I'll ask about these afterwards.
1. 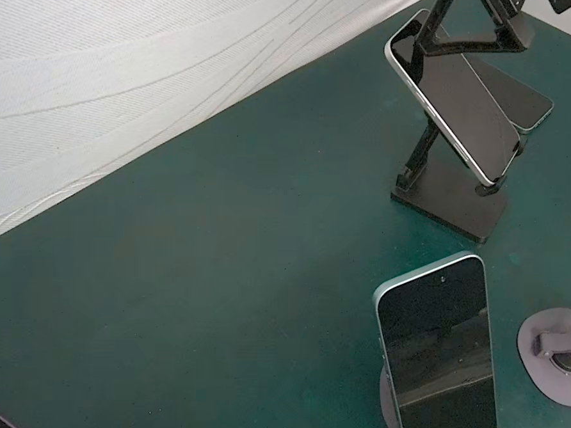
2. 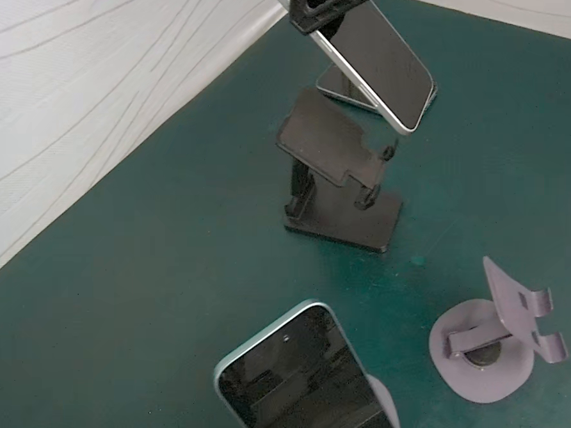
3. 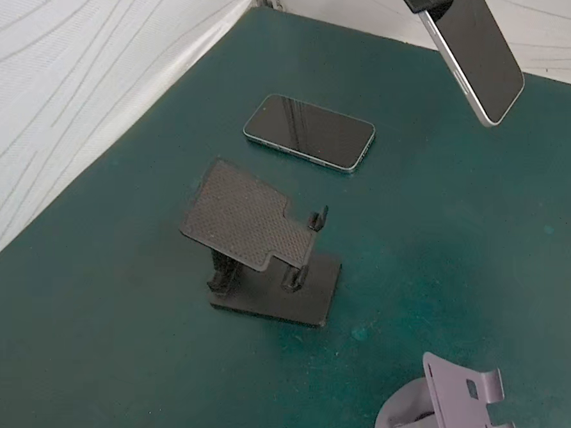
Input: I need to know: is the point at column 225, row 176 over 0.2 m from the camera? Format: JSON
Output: {"answer": true}
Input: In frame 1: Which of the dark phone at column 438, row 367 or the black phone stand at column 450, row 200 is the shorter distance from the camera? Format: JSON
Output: {"answer": "dark phone"}
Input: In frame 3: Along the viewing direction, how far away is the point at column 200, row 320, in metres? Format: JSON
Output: {"answer_m": 0.417}
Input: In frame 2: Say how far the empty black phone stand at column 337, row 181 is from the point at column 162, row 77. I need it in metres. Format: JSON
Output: {"answer_m": 0.338}
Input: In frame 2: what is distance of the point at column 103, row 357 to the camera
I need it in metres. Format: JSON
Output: {"answer_m": 0.430}
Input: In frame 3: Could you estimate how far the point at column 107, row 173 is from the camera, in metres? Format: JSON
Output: {"answer_m": 0.557}
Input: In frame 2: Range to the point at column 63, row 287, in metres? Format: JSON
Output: {"answer_m": 0.493}
